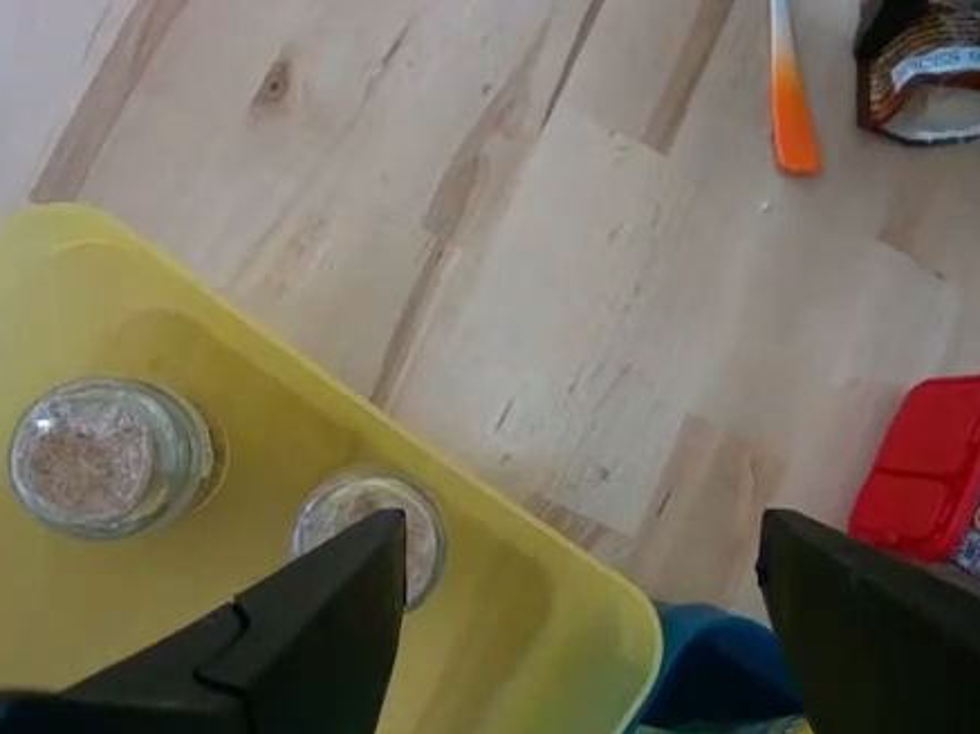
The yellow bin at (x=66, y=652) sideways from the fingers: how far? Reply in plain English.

To be in line with the yellow bin at (x=66, y=652), the fingertips should slide 0.146 m left.

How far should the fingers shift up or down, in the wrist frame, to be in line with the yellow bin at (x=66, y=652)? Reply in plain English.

Seen from the wrist camera, the yellow bin at (x=66, y=652) sits off the gripper axis vertically, at 0.085 m down.

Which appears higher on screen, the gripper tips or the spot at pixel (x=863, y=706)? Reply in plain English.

In the picture, the gripper tips appear higher than the spot at pixel (x=863, y=706).

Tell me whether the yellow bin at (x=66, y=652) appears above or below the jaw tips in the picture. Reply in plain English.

The yellow bin at (x=66, y=652) appears below the jaw tips in the picture.

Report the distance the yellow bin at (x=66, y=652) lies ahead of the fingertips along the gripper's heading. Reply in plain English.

The approach-axis offset between the TCP and the yellow bin at (x=66, y=652) is 0.080 m.

